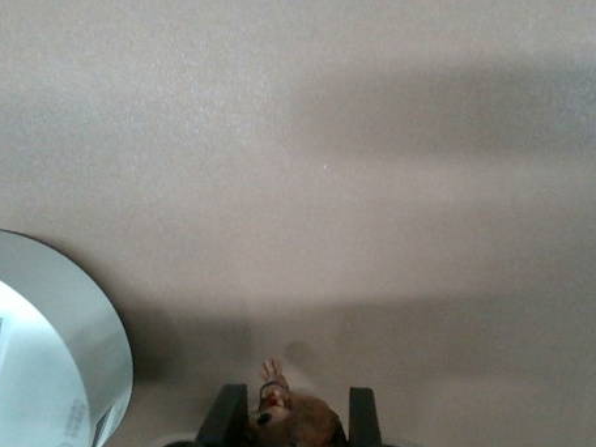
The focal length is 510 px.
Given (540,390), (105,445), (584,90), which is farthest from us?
(105,445)

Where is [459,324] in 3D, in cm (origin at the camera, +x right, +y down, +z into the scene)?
(6.6, 4.1, 20.2)

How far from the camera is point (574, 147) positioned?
182 mm

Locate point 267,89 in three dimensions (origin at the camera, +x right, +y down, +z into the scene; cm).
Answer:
(-1.1, -5.0, 19.2)

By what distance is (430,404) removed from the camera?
0.694 ft

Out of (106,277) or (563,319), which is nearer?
(563,319)

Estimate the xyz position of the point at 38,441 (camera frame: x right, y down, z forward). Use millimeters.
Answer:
(-100, 84, 197)

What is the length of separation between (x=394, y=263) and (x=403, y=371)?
0.048 m

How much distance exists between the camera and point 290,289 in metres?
0.208

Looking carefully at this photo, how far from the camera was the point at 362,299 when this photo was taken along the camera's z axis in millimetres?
205

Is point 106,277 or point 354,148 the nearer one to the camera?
point 354,148

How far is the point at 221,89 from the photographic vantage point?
0.637 feet

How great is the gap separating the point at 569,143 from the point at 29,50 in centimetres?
20.6

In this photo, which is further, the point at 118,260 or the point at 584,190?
the point at 118,260

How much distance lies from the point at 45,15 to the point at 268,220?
11.2 cm

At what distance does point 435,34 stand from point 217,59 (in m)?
0.080

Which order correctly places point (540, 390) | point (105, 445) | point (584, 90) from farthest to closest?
1. point (105, 445)
2. point (540, 390)
3. point (584, 90)

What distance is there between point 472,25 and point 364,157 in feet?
0.197

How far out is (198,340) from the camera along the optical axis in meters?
0.218

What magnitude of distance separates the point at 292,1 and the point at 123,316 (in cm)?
14.4

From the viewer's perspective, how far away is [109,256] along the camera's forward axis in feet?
0.704

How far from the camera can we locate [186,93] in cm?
19.6

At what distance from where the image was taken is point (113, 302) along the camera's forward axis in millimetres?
219
